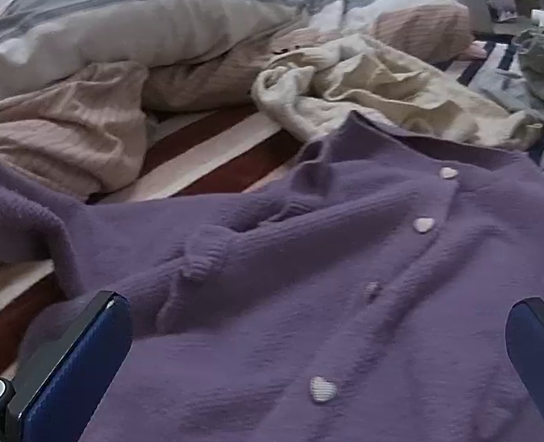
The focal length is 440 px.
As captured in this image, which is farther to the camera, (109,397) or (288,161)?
(288,161)

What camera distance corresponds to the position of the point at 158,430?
0.868 ft

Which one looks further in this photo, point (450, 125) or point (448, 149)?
point (450, 125)

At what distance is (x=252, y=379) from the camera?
299mm

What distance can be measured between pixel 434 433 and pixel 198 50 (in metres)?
0.653

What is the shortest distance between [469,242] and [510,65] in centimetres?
82.6

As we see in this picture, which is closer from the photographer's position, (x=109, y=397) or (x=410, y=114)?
(x=109, y=397)

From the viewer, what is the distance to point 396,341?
0.319m

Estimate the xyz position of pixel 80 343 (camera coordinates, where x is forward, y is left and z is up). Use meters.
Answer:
(0.092, 0.044, -0.029)

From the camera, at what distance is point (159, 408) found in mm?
274

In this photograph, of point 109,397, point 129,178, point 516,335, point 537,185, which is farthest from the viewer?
point 129,178

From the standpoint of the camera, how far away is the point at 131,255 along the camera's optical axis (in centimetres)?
41.4

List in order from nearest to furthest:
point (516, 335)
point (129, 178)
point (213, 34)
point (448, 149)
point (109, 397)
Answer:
point (516, 335)
point (109, 397)
point (448, 149)
point (129, 178)
point (213, 34)

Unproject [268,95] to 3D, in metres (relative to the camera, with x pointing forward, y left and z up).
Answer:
(0.571, 0.006, 0.165)

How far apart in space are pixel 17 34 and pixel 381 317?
0.520m

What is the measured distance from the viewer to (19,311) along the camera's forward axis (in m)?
0.393

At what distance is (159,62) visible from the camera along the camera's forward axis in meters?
0.653

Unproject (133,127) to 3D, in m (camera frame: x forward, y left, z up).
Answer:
(0.580, 0.192, 0.124)

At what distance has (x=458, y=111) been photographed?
0.610 meters

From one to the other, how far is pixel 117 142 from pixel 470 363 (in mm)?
463

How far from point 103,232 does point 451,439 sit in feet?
1.197

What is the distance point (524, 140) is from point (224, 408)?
22.05 inches

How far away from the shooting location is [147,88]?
719mm
